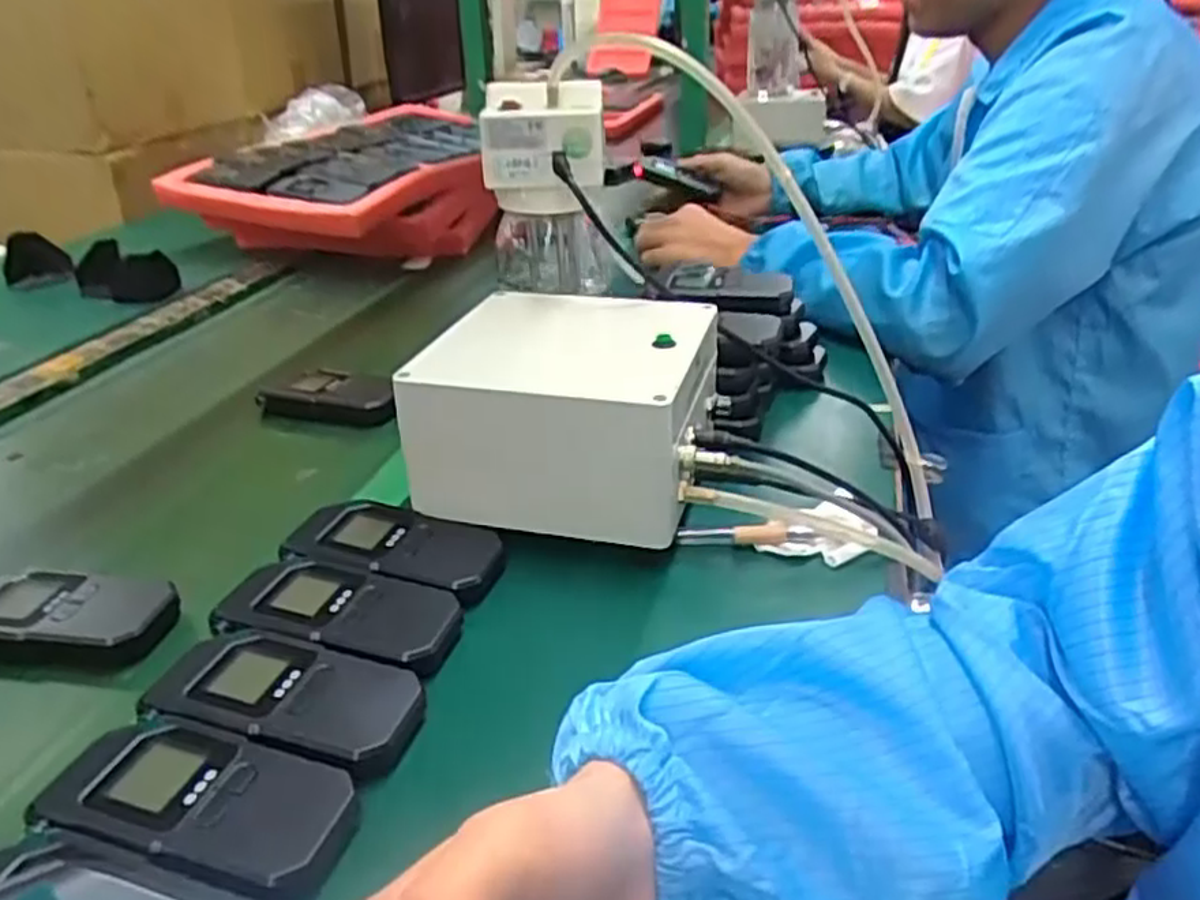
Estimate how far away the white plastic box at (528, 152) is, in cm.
61.5
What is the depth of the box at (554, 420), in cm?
55.8
